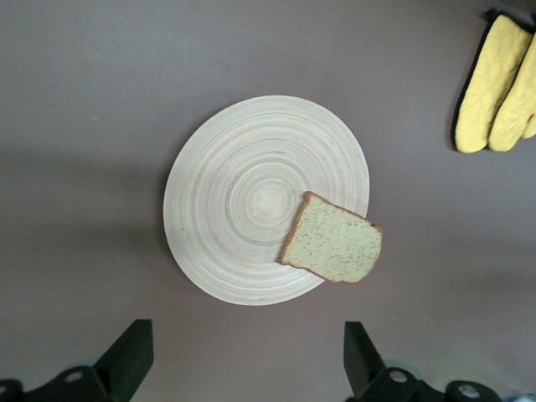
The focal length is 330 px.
displacement to the plate located at x=240, y=176, fingertip origin, gripper axes -> 31 mm left / 76 mm up / 290 mm forward
I need the distance between the fingertips and the bread located at x=332, y=242. -> 337 mm
